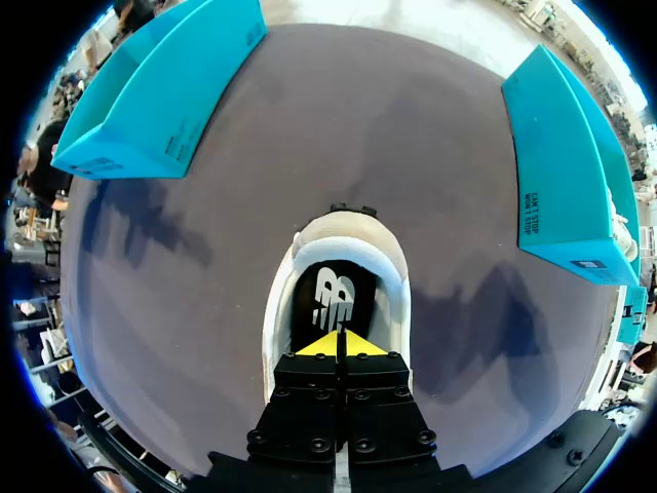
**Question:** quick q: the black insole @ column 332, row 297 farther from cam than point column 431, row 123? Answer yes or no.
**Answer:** No

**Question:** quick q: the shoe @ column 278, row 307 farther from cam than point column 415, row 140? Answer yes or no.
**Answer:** No

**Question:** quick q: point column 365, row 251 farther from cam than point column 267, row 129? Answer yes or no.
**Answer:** No

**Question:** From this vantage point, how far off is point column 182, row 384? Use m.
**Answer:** 0.188

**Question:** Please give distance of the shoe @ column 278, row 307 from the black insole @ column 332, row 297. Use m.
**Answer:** 0.039

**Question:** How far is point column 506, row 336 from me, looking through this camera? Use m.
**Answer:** 0.202

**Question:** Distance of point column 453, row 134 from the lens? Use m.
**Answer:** 0.207

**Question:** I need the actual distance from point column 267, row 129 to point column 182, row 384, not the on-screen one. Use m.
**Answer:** 0.339

